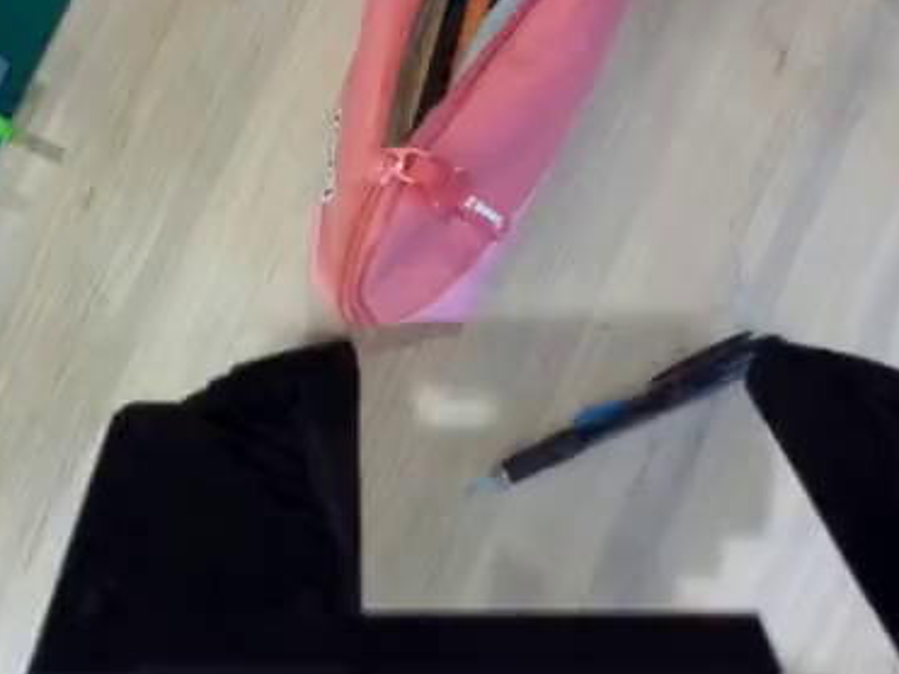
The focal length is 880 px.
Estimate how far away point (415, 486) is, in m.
0.392
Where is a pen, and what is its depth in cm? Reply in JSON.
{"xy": [713, 367], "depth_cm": 37.2}
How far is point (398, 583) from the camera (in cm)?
38.8
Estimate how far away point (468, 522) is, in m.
0.387
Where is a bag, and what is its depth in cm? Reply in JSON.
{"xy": [439, 168], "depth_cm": 32.6}
